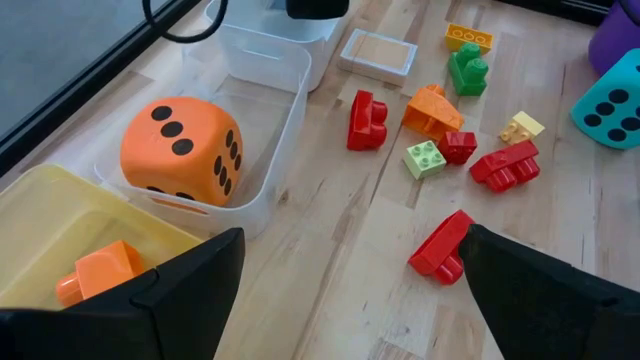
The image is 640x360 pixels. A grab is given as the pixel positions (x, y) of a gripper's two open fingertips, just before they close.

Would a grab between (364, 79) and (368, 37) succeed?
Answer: Yes

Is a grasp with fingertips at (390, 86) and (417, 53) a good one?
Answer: Yes

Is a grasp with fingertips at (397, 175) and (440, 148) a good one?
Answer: No

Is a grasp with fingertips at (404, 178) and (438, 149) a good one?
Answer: No

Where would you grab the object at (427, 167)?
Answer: [[406, 144], [438, 184]]

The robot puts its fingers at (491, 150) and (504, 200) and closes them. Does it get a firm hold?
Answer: Yes

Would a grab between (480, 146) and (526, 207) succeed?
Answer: Yes

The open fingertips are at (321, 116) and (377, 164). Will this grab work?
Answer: No

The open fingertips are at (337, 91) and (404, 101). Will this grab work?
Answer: No

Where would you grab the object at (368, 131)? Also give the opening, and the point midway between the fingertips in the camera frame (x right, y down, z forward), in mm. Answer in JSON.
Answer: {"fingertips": [[340, 123], [392, 130]], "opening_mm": 61, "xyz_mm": [51, -65, 377]}

